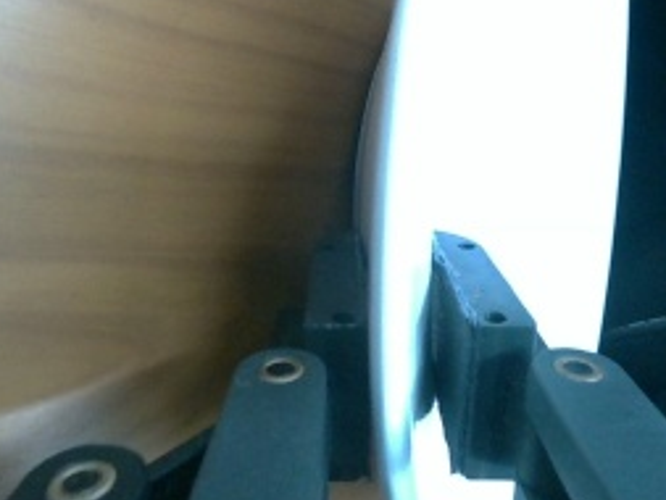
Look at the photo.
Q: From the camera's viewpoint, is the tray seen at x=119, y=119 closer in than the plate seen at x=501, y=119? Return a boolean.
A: True
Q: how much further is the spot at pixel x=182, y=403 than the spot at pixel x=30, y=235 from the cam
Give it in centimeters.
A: About 2.8 cm.
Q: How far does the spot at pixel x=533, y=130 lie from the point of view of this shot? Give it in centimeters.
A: Roughly 18.7 cm from the viewpoint.
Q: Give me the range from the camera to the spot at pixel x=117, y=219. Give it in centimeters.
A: 8.3 cm.
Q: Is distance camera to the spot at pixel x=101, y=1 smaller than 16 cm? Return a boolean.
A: True
